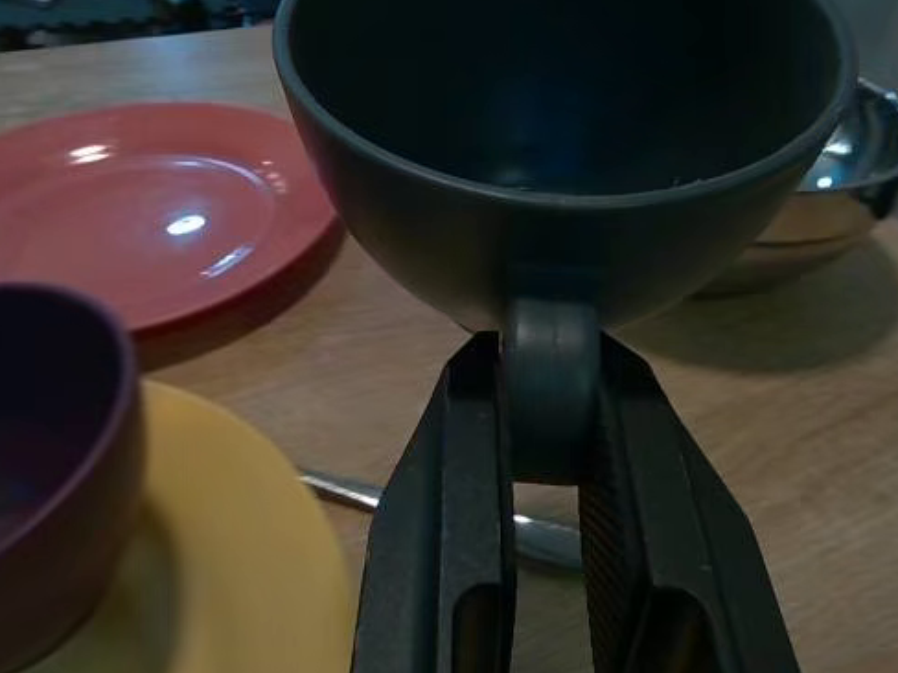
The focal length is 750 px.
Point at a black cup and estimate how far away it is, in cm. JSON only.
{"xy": [554, 100], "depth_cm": 16.2}
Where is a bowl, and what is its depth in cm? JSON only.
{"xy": [874, 153], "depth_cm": 32.3}
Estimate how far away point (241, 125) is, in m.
0.408
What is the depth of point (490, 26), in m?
0.153
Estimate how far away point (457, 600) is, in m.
0.063
